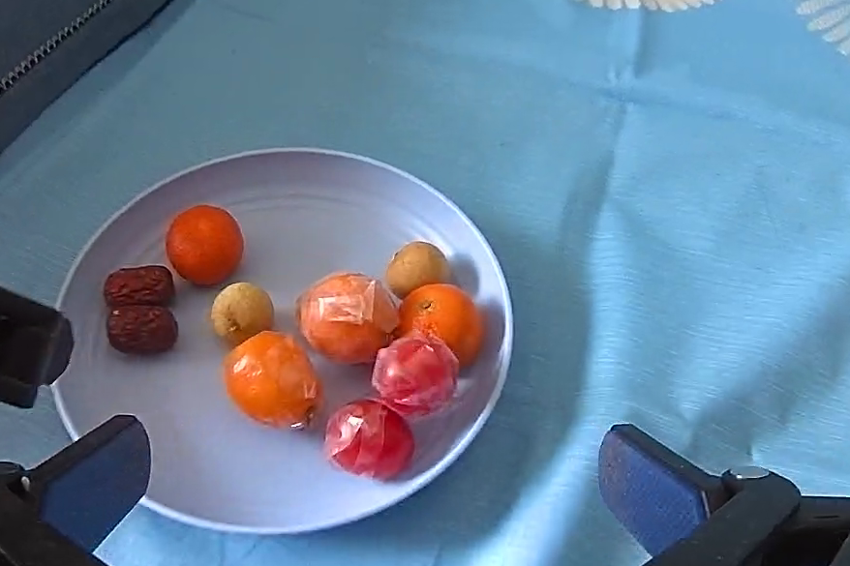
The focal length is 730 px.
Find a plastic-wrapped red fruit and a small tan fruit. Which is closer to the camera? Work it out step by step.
Plastic-wrapped red fruit: pixel (368, 440), depth ≈ 25.9 cm
Small tan fruit: pixel (244, 310), depth ≈ 29.9 cm
Compare the depths: 25.9 < 29.9
Closer: plastic-wrapped red fruit
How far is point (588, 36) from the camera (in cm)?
45.9
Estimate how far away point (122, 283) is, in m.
0.310
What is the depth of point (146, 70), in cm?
43.0
